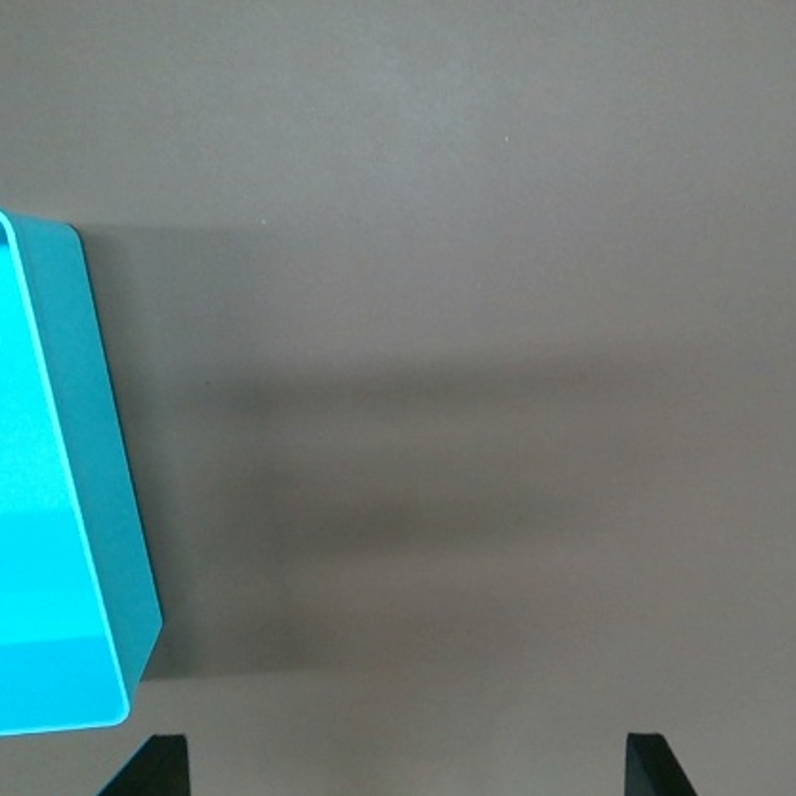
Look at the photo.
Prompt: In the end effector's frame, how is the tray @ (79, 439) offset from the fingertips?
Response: Left by 216 millimeters, up by 54 millimeters and forward by 282 millimeters

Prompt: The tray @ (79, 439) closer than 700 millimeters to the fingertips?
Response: Yep

